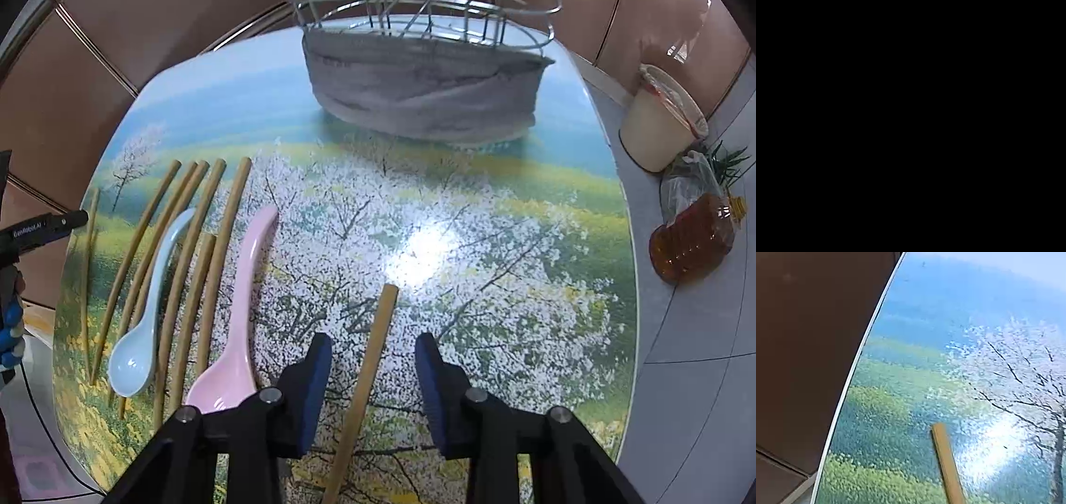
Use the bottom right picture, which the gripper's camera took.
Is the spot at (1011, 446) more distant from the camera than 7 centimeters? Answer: yes
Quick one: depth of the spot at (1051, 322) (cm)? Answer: roughly 18.5 centimeters
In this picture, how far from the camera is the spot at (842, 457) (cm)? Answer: roughly 14.4 centimeters
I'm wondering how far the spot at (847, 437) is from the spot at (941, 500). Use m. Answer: roughly 0.060 meters
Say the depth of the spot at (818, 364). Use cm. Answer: roughly 32.1 centimeters
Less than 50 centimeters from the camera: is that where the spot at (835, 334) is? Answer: yes
